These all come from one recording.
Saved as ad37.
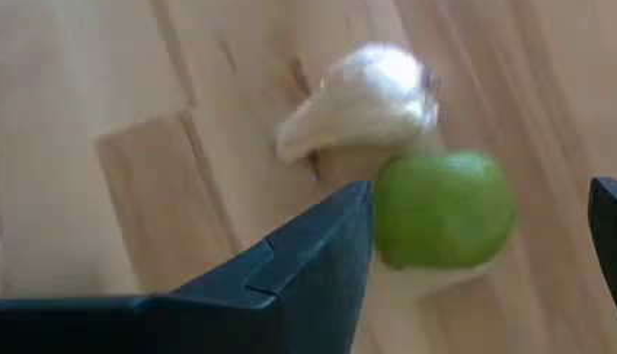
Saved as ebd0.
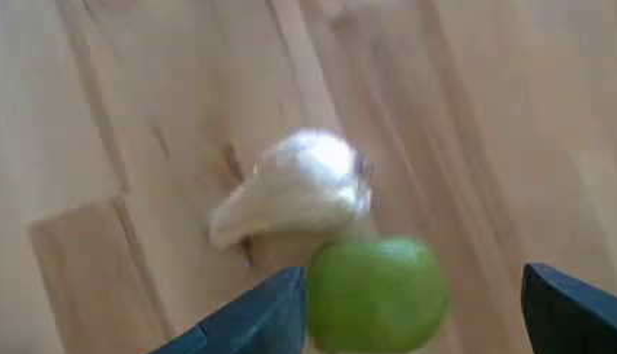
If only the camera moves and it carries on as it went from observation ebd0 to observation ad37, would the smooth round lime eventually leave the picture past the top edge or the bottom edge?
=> the top edge
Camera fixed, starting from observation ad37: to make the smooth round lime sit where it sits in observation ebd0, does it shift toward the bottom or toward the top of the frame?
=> toward the bottom
